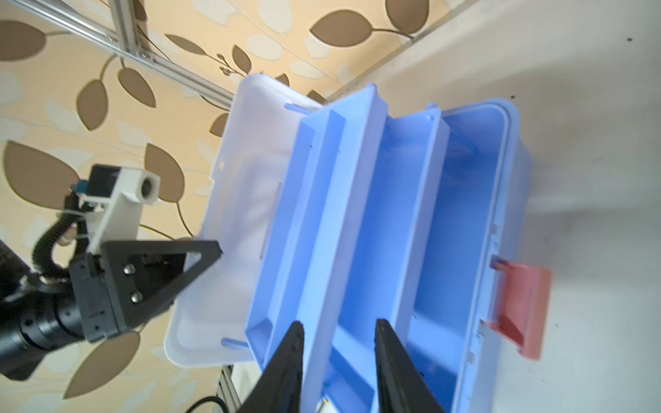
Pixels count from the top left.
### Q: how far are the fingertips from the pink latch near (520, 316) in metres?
~0.118 m

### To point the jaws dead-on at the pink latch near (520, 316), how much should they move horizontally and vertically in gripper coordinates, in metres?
0.110 m to the right and 0.032 m down

